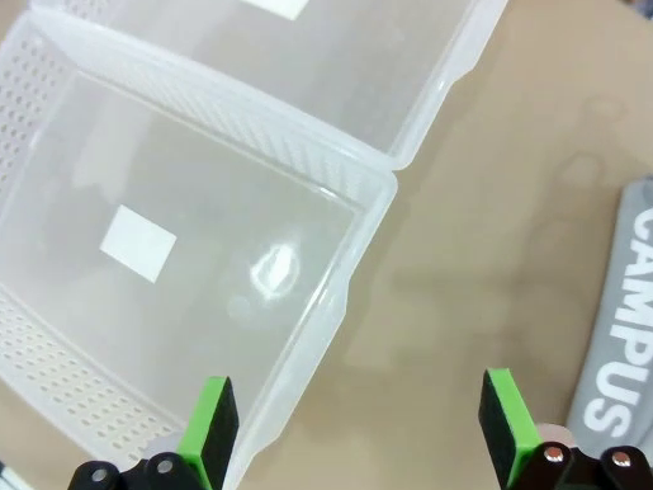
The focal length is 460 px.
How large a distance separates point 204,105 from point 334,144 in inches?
3.63

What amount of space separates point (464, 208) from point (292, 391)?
0.522 ft

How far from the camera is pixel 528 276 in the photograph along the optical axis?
0.28m

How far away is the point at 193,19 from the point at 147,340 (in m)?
0.24

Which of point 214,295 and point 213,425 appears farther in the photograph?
point 214,295

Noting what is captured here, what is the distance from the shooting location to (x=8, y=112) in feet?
0.90

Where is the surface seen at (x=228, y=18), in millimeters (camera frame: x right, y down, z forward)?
(-74, -167, 309)

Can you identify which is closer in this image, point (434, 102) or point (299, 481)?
point (434, 102)

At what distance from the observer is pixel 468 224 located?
0.29 metres

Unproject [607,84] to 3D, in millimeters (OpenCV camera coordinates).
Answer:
(209, -122, 286)

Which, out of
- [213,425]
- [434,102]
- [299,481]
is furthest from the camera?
[299,481]

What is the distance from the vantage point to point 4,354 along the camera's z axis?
0.24 m

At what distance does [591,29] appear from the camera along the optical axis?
0.29 meters

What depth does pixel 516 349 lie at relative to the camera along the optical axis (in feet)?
0.91

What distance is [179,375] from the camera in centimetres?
29.0

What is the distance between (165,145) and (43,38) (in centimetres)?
12.9

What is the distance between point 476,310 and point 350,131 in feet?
0.46

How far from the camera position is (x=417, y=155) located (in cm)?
29.2

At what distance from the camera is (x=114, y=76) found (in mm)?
297

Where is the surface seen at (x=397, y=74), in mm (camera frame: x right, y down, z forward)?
(47, -116, 294)

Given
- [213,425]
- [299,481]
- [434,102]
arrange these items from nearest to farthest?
[213,425] → [434,102] → [299,481]

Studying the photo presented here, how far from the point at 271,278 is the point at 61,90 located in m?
0.23
